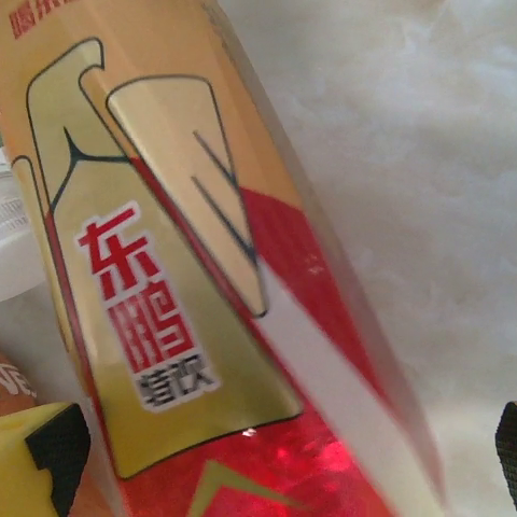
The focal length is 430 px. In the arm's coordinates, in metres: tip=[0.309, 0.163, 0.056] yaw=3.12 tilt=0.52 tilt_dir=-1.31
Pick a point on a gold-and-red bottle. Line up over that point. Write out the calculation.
Gold-and-red bottle: at (218, 311)
Going straight down, the gripper lands at: (293, 423)
Gap right in the picture ≈ -0.012 m
Gap up in the picture ≈ 0.026 m
Picture right, in the arm's axes = (cos(yaw), sin(yaw)) = (cos(3.12), sin(3.12)) = (-1.000, 0.022)
Picture up, in the arm's axes = (-sin(yaw), cos(yaw)) = (-0.022, -1.000)
Move = gap right * picture right + gap up * picture up = -0.012 * (-1.000, 0.022) + 0.026 * (-0.022, -1.000) = (0.011, -0.026) m
New position = tip + move = (0.309, 0.163) + (0.011, -0.026) = (0.320, 0.137) m
Length of the move = sqrt(0.011^2 + (-0.026)^2) = 0.028 m
Lined up already (within 0.02 m)? 0.028 >= 0.02, so no
